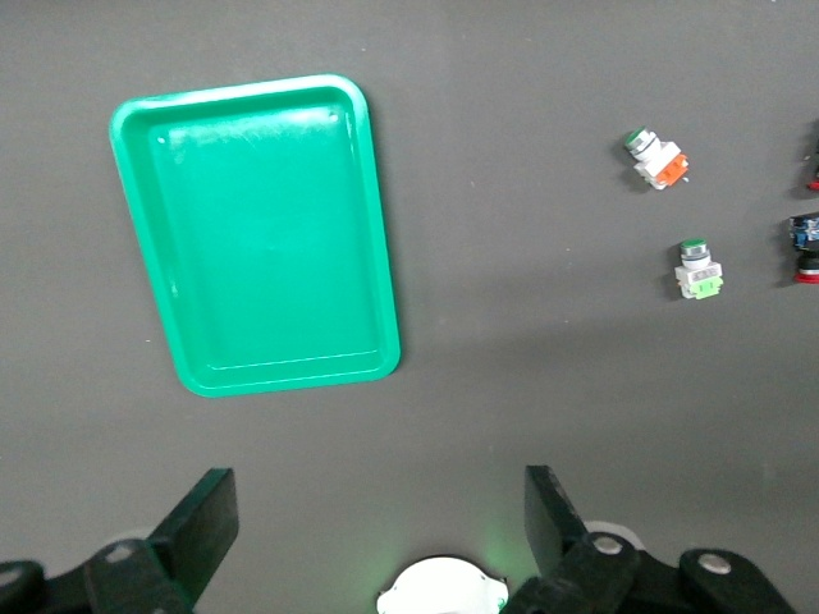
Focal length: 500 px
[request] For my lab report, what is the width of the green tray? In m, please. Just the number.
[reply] 0.257
